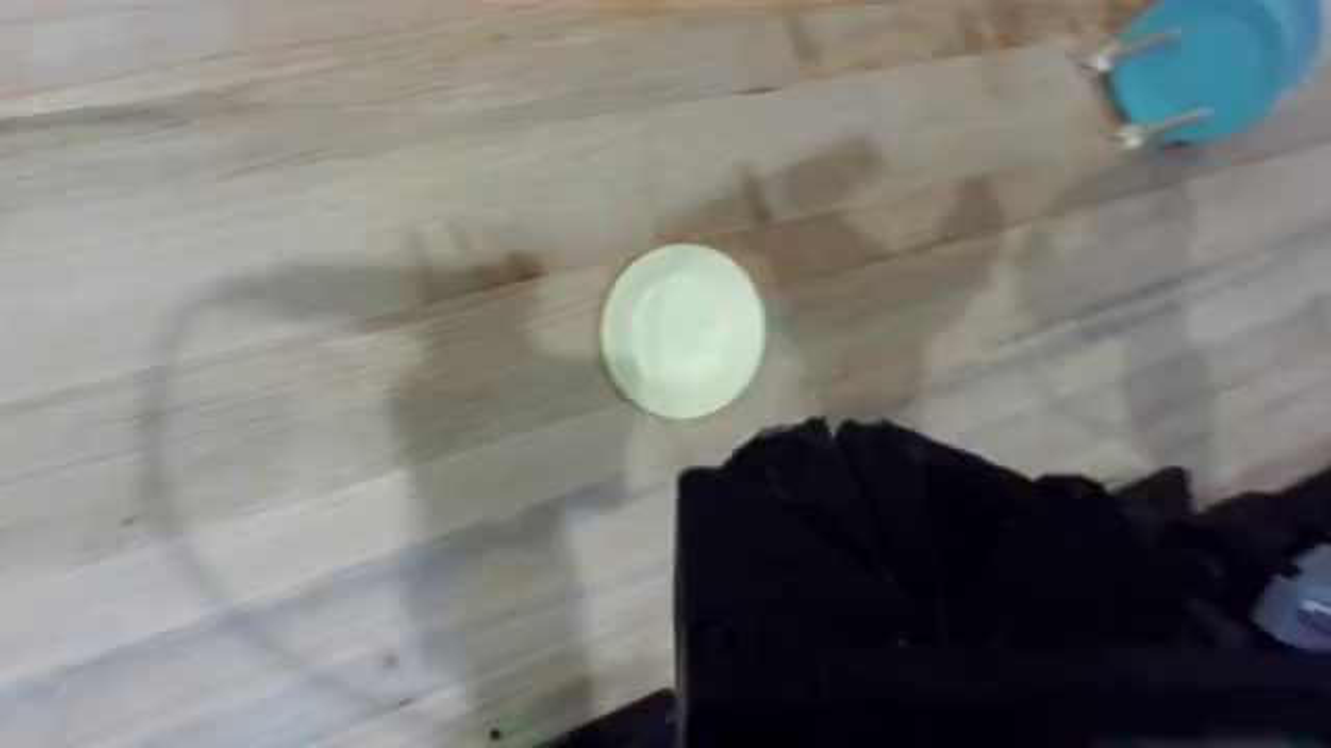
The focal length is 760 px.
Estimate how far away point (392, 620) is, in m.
0.453
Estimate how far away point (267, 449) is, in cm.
42.7
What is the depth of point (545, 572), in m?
0.484
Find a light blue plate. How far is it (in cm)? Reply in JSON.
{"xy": [1213, 71], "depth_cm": 56.2}
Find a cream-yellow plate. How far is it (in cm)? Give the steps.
Pixel: (681, 314)
Edges: (683, 244), (683, 418)
Size in pixels = 418 - 244 = 174 px
Actual size ~ 11.7 cm
Depth = focal length * actual size / size in pixels = 760 * 11.7 / 174 = 51.1 cm
